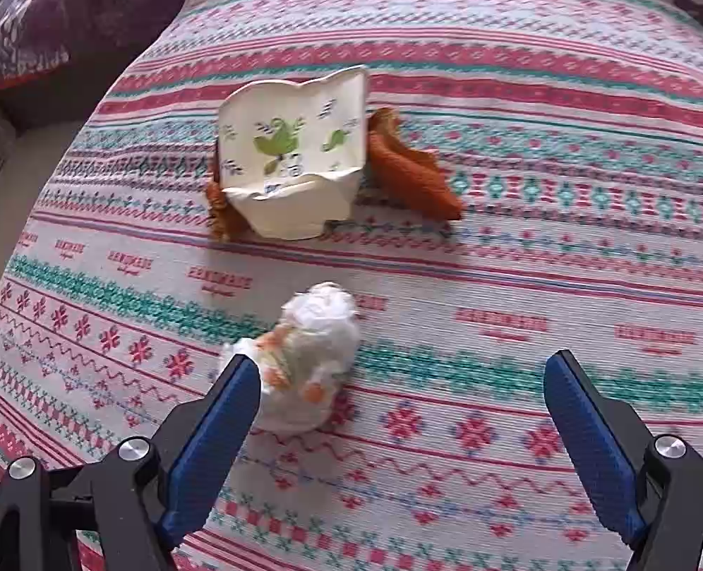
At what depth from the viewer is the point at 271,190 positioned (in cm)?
20.3

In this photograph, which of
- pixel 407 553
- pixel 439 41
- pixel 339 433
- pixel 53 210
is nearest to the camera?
pixel 407 553

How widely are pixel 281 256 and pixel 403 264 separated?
0.06m

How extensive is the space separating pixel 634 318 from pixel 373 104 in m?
0.18

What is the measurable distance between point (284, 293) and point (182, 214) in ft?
0.30

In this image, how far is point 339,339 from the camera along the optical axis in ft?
0.52

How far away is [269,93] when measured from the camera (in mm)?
211

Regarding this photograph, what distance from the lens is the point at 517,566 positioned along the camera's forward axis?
0.436ft

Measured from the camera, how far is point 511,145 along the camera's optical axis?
0.21m

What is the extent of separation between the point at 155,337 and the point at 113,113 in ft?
0.77

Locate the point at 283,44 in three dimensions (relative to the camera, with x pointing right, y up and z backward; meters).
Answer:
(-0.055, 0.175, -0.283)

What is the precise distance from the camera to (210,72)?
29.7 centimetres

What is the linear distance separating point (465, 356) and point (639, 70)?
0.692 feet

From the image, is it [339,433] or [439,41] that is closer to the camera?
[339,433]

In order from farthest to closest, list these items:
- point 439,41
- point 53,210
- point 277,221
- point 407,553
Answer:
point 53,210, point 439,41, point 277,221, point 407,553

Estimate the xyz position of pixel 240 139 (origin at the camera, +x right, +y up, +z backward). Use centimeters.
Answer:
(-5.8, 7.3, -20.7)

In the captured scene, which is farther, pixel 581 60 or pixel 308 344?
pixel 581 60

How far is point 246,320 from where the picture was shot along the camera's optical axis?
207mm

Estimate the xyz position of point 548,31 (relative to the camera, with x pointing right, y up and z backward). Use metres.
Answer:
(0.128, 0.168, -0.231)

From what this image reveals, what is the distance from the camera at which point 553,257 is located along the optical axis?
0.588 ft

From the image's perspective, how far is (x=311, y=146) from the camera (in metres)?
0.21

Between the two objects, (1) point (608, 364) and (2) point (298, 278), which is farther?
(2) point (298, 278)

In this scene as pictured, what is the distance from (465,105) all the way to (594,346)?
0.495 feet
